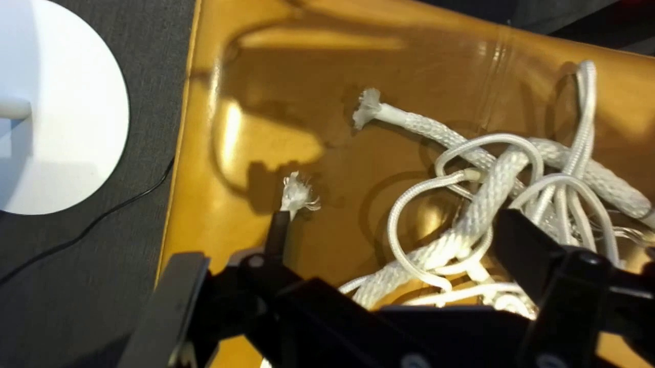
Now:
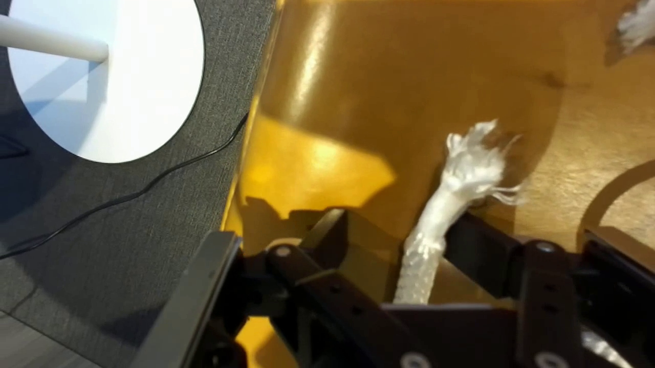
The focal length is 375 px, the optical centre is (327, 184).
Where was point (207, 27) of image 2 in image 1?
[130, 80]
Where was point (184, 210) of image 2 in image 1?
[123, 251]
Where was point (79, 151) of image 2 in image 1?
[6, 206]
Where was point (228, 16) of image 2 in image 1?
[149, 69]
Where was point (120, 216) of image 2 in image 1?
[56, 265]
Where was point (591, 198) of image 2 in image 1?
[358, 202]
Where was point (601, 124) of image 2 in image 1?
[355, 165]
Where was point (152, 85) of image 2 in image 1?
[79, 136]
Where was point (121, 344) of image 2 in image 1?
out of view
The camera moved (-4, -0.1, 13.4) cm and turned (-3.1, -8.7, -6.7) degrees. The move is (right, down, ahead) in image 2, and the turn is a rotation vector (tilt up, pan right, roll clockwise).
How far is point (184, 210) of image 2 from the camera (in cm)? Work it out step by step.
Match in image 1: (123, 251)
Lens distortion: small
Without the rotation = (123, 251) rotated by (3.1, 8.7, 6.7) degrees = (188, 207)
Shift in x = 188 - 184 = 4 px, too small to triangulate
Depth ≈ 103.4 cm
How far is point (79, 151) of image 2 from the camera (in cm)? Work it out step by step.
Match in image 1: (6, 206)
Lens distortion: small
Without the rotation = (6, 206) rotated by (3.1, 8.7, 6.7) degrees = (94, 154)
Shift in x = 94 - 79 = 15 px
Pixels from centre = 94 - 327 = -233 px
Depth = (focal length * move right - pixels from centre * move ahead) / shift = (375 * (-4) - (-233) * 13.4) / 15 = (-1500 - (-3122.2)) / 15 = 1622.2 / 15 = 108.1 cm
